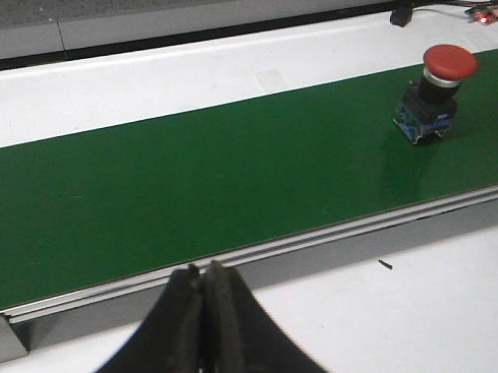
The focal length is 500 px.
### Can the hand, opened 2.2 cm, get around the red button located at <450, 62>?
No.

